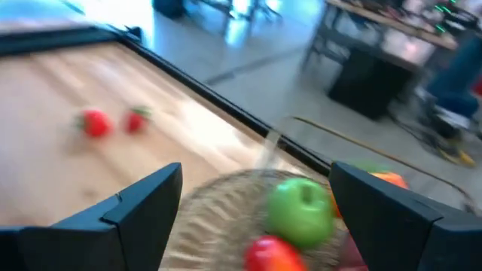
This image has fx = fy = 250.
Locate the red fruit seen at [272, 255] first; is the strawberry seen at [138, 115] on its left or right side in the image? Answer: left
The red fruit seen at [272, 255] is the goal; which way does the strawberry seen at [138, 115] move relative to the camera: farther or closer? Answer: closer
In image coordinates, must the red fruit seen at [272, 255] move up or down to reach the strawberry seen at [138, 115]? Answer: up
